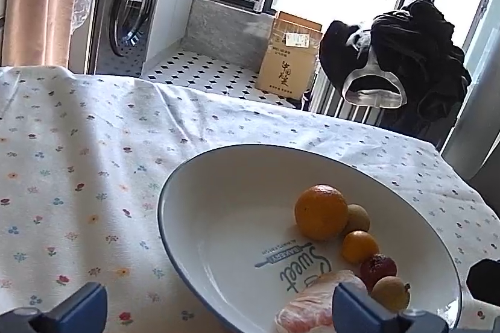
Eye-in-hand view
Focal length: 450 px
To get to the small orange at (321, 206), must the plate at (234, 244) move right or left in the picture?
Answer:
right
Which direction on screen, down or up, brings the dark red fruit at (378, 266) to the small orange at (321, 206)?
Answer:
up
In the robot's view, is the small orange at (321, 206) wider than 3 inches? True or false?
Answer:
False.
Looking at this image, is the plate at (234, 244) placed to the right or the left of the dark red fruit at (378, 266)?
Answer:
left
